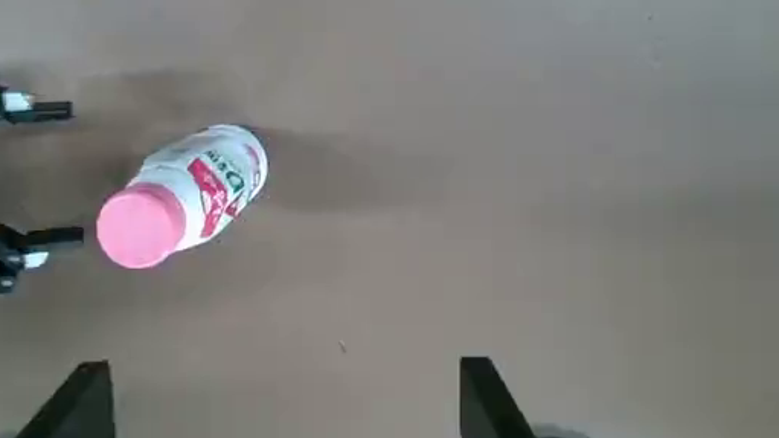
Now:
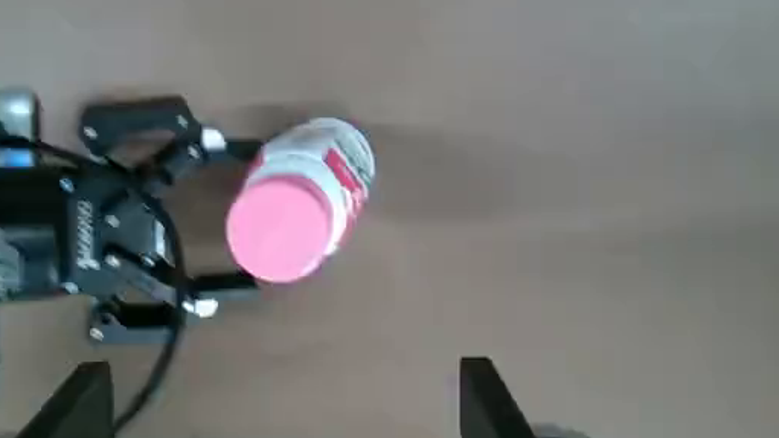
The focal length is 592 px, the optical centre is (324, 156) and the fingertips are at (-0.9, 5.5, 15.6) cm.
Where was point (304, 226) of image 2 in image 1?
[153, 228]
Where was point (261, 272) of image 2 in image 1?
[119, 260]
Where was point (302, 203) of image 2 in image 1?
[152, 209]
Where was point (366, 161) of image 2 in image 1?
[247, 163]
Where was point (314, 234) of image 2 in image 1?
[163, 234]
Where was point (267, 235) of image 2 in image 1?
[125, 233]
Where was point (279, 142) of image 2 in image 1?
[162, 152]
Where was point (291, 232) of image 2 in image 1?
[143, 232]
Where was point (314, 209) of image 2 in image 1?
[163, 214]
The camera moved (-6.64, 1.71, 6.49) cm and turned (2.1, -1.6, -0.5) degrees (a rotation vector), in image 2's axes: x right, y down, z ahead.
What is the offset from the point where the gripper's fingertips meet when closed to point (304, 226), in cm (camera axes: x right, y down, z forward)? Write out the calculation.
Same point in image 1: (153, 228)
Lens distortion: small
With the camera's turn undone = (153, 228) rotated by (-2.1, 1.6, 0.5) degrees = (169, 248)
Shift in x = 169 - 304 = -135 px
Pixels from centre = 169 - 324 = -155 px
Depth = (focal length × move right - pixels from centre × move ahead) / shift = (592 × (-6.64) - (-155) × 6.49) / (-135) = (-3930.88 - (-1005.95)) / (-135) = -2924.93 / (-135) = 21.7 cm
Right of the camera = (x - centre x) × depth / focal length = (304 - 324) × 21.7 / 592 = -0.7 cm
Down from the camera = (y - centre y) × depth / focal length = (226 - 156) × 21.7 / 592 = 2.6 cm
Offset = (right, down, depth) - fingertips = (-0.7, 2.6, 21.7) - (-0.9, 5.5, 15.6) = (0.2, -2.9, 6.1) cm
Between the fingers? no
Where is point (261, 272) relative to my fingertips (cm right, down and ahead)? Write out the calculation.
Same point in image 1: (119, 260)
Lens distortion: small
With the camera's turn undone = (119, 260) rotated by (-2.1, 1.6, 0.5) degrees = (135, 280)
Shift in x = 135 - 261 = -126 px
Pixels from centre = 135 - 324 = -189 px
Depth = (focal length × move right - pixels from centre × move ahead) / shift = (592 × (-6.64) - (-189) × 6.49) / (-126) = (-3930.88 - (-1226.61)) / (-126) = -2704.27 / (-126) = 21.5 cm
Right of the camera = (x - centre x) × depth / focal length = (261 - 324) × 21.5 / 592 = -2.3 cm
Down from the camera = (y - centre y) × depth / focal length = (272 - 156) × 21.5 / 592 = 4.2 cm
Offset = (right, down, depth) - fingertips = (-2.3, 4.2, 21.5) - (-0.9, 5.5, 15.6) = (-1.4, -1.3, 5.9) cm
Between the fingers? no
